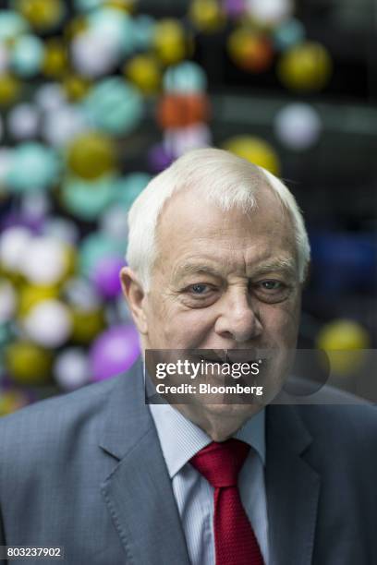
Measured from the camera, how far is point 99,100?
355cm

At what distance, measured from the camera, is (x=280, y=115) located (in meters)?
4.63

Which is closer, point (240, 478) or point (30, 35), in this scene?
point (240, 478)

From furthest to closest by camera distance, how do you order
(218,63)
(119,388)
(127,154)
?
(218,63)
(127,154)
(119,388)

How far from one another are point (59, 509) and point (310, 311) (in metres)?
3.54

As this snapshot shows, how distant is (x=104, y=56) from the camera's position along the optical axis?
11.7 ft

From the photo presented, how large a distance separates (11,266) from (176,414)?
7.50ft

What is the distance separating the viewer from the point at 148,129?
4.68m

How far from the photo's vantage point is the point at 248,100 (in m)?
5.68

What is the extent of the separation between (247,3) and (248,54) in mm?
283

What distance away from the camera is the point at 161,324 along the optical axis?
1119mm

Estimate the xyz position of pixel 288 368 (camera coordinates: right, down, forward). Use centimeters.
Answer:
(14, 12, 109)

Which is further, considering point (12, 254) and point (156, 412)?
point (12, 254)

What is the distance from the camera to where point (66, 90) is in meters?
3.70

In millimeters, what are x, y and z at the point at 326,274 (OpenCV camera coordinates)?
(788, -45, 4367)

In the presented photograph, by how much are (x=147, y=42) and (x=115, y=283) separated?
137cm

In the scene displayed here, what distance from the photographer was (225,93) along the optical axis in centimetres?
565

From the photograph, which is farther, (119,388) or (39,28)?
(39,28)

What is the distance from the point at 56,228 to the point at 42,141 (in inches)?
17.4

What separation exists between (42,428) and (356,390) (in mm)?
511

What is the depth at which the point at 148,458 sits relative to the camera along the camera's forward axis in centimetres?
117

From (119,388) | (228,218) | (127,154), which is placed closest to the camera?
(228,218)

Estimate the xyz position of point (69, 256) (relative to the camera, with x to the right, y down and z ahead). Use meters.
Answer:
(-0.52, -0.11, 3.33)
